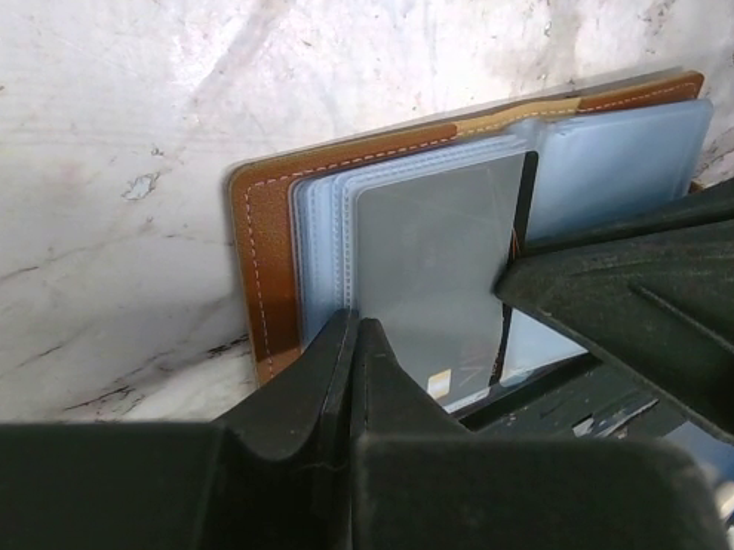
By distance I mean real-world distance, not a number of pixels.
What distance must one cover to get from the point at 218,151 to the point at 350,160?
0.030m

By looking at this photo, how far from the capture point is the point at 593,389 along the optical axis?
30.2cm

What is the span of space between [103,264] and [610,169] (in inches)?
5.43

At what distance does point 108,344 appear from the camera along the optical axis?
127 millimetres

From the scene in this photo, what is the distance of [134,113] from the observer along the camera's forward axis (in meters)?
0.104

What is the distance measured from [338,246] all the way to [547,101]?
72mm

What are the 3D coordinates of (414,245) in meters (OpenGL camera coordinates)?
(0.012, 0.008, -0.149)

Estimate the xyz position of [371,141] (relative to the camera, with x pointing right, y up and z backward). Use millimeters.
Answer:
(1, 31, -133)

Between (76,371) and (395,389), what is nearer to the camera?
(395,389)

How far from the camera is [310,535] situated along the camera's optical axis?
2.53 inches

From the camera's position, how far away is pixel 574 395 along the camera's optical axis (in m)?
0.292

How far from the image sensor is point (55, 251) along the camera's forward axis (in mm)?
110

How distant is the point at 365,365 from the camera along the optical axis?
0.347 ft

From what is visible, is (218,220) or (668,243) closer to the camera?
(218,220)

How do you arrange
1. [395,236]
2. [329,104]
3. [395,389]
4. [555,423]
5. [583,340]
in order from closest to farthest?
[395,389]
[329,104]
[395,236]
[583,340]
[555,423]

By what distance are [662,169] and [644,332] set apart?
55 mm

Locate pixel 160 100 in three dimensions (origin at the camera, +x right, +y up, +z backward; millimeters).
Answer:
(-37, 32, -105)

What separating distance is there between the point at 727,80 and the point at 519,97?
11.0 centimetres

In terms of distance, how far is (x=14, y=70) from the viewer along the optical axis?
0.297 ft

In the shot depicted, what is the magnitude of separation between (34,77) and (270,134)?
44 millimetres

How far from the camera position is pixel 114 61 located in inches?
3.84

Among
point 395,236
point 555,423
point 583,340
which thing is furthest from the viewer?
point 555,423

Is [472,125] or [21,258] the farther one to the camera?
[472,125]
